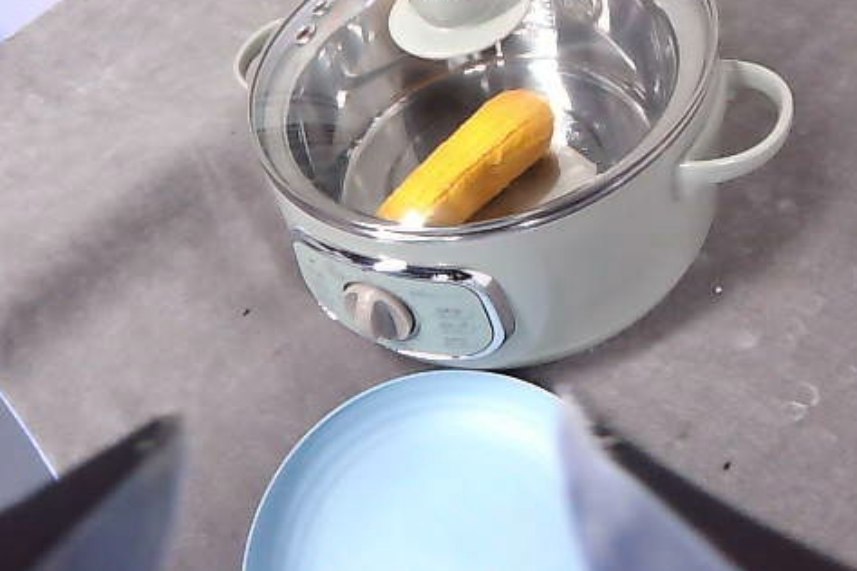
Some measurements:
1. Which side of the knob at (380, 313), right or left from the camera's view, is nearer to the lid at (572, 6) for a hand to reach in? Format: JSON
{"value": "right"}
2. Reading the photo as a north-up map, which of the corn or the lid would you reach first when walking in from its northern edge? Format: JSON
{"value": "the lid"}
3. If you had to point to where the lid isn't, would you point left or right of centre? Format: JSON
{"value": "left"}
